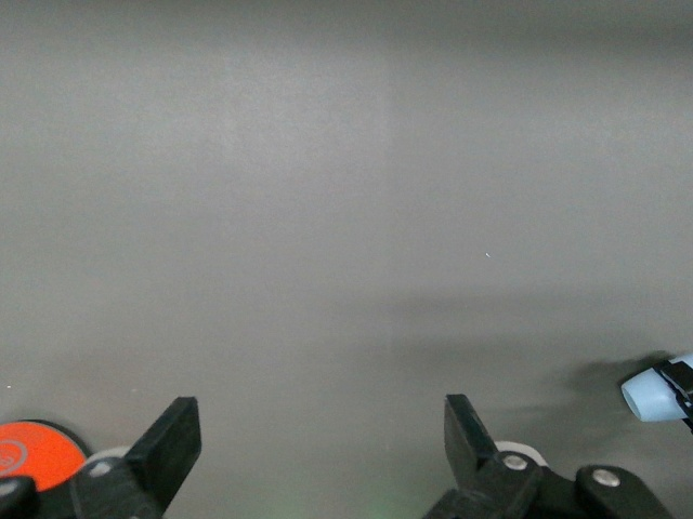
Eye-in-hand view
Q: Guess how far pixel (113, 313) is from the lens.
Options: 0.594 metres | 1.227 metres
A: 0.594 metres
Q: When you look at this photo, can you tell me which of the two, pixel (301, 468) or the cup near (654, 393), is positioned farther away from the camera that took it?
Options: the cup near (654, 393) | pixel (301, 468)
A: pixel (301, 468)
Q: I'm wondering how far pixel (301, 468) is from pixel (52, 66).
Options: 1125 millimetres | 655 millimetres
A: 655 millimetres
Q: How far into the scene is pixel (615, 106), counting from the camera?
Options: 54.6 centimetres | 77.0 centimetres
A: 54.6 centimetres
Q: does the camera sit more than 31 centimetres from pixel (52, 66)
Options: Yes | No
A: Yes
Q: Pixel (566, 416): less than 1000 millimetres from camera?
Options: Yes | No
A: Yes
